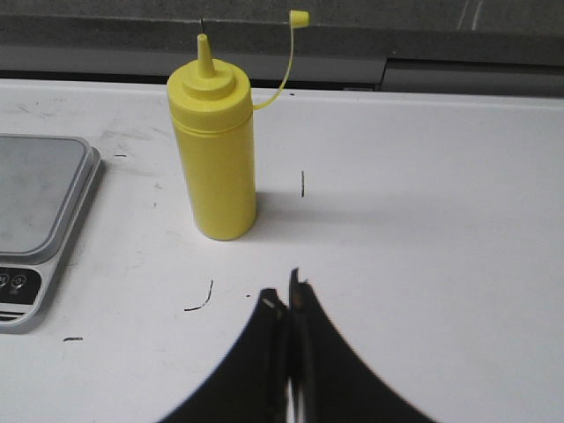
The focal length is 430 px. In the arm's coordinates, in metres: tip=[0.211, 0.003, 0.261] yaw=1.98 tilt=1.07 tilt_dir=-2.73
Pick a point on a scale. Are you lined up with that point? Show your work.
Scale: at (48, 172)
Where the gripper would land if lowered straight down: below the image
Gap right in the image ≈ -0.230 m
Gap up in the image ≈ 0.245 m
Image right, in the arm's axes = (cos(yaw), sin(yaw)) = (cos(1.98), sin(1.98)) = (-0.398, 0.917)
Image up, in the arm's axes = (-sin(yaw), cos(yaw)) = (-0.917, -0.398)
Move = gap right × image right + gap up × image up = -0.230 × (-0.398, 0.917) + 0.245 × (-0.917, -0.398) = (-0.133, -0.308) m
Goal = tip + move = (0.211, 0.003) + (-0.133, -0.308) = (0.078, -0.305) m
Length of the move = √((-0.133)² + (-0.308)²) = 0.335 m
Lined up (within 0.02 m)? 0.335 ≥ 0.02, so no
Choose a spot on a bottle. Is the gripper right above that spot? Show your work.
Bottle: at (210, 103)
Where the gripper would land if lowered straight down: below the image
Gap right in the image ≈ -0.052 m
Gap up in the image ≈ 0.195 m
Image right, in the arm's axes = (cos(yaw), sin(yaw)) = (cos(1.98), sin(1.98)) = (-0.398, 0.917)
Image up, in the arm's axes = (-sin(yaw), cos(yaw)) = (-0.917, -0.398)
Move = gap right × image right + gap up × image up = -0.052 × (-0.398, 0.917) + 0.195 × (-0.917, -0.398) = (-0.158, -0.125) m
Goal = tip + move = (0.211, 0.003) + (-0.158, -0.125) = (0.053, -0.122) m
Length of the move = √((-0.158)² + (-0.125)²) = 0.201 m
Lined up (within 0.02 m)? 0.201 ≥ 0.02, so no
